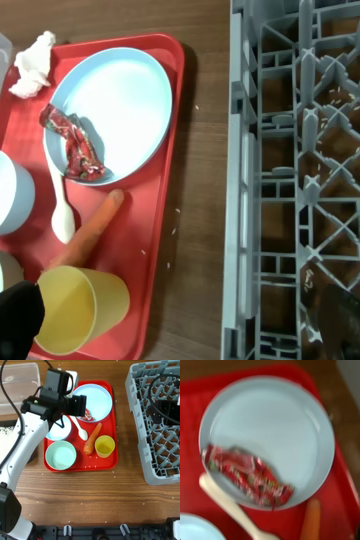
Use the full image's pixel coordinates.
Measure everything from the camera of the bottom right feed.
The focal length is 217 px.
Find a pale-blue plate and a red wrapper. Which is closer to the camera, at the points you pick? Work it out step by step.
Pale-blue plate: pixel (274, 423), depth ~ 31.7 cm
Red wrapper: pixel (247, 475), depth ~ 28.6 cm
Compare the depths: 28.6 < 31.7
Answer: red wrapper
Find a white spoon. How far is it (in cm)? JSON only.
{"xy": [248, 526], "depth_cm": 27.5}
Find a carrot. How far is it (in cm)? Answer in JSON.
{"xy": [307, 539], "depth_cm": 27.1}
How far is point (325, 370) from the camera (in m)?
0.358
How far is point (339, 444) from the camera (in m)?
0.330
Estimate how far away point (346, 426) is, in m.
0.340
